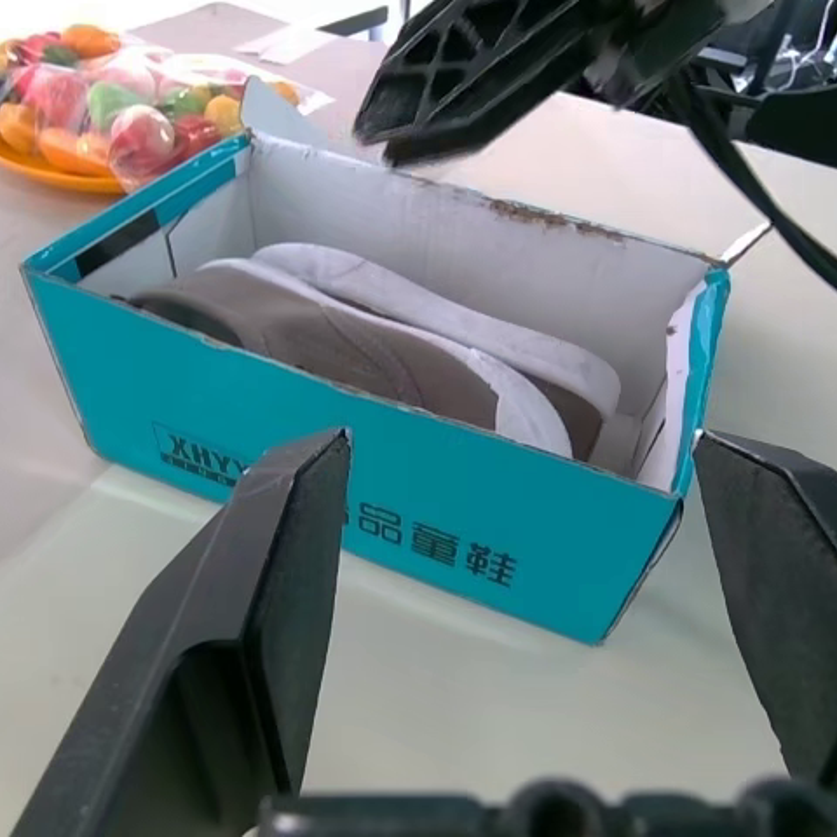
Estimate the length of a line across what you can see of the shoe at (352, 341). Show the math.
True span ≈ 13.9 cm
Opposite edges: (177, 279), (556, 415)
Span in pixels = √((556 − 177)² + (415 − 279)²) = 403 px
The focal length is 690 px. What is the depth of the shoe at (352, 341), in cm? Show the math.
Distance = focal length × true span ÷ span in pixels = 690 × 13.9 ÷ 403 = 23.8 cm
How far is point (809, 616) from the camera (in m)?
0.07
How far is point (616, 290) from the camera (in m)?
0.28
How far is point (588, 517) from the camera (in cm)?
19.5
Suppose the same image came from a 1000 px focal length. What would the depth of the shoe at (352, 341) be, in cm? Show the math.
Distance = focal length × true span ÷ span in pixels = 1000 × 13.9 ÷ 403 = 34.5 cm
